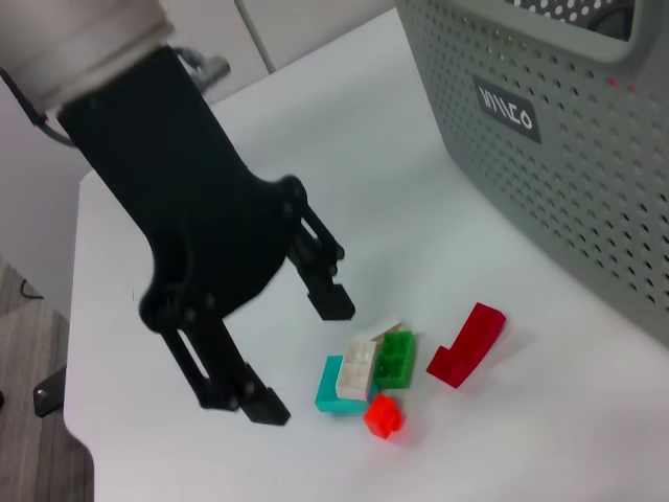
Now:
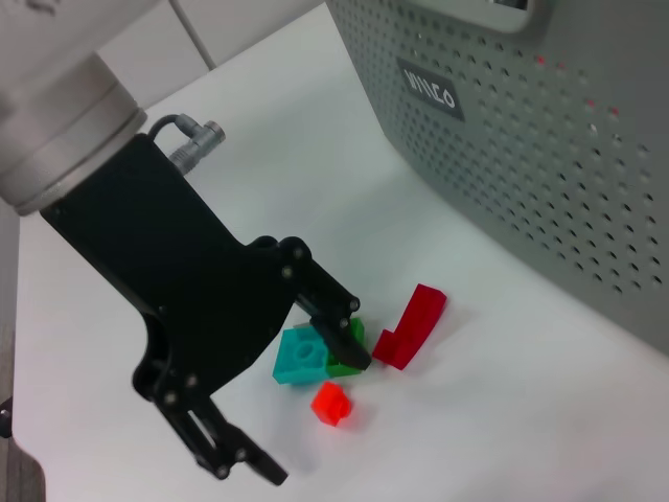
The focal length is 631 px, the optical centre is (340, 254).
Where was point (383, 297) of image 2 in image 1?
[439, 313]
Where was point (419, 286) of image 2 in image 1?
[478, 304]
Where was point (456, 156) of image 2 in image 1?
[526, 177]
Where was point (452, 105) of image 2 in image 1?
[529, 126]
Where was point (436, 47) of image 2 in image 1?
[519, 69]
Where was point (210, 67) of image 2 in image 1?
[270, 70]
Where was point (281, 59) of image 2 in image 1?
[344, 66]
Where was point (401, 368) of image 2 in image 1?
[456, 386]
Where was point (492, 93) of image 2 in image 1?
[576, 118]
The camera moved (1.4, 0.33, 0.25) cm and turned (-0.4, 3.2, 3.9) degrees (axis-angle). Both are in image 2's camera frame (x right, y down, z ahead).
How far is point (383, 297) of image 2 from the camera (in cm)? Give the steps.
Match in image 1: (439, 313)
Lens distortion: small
Corrected for the turn = (439, 313) rotated by (0.4, -3.2, -3.9) degrees = (407, 303)
Shift in x = 407 - 383 = 24 px
Pixels from centre = 407 - 340 = 67 px
Depth = (focal length · move right - pixels from centre · move ahead) / shift = (631 · 1.4 - 67 · 0.25) / 24 = (883.4 - 16.75) / 24 = 866.65 / 24 = 36.1 cm
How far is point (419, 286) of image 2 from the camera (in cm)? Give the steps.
Match in image 1: (478, 304)
Lens distortion: small
Corrected for the turn = (478, 304) rotated by (0.4, -3.2, -3.9) degrees = (444, 291)
Shift in x = 444 - 419 = 25 px
Pixels from centre = 444 - 340 = 104 px
Depth = (focal length · move right - pixels from centre · move ahead) / shift = (631 · 1.4 - 104 · 0.25) / 25 = (883.4 - 26) / 25 = 857.4 / 25 = 34.3 cm
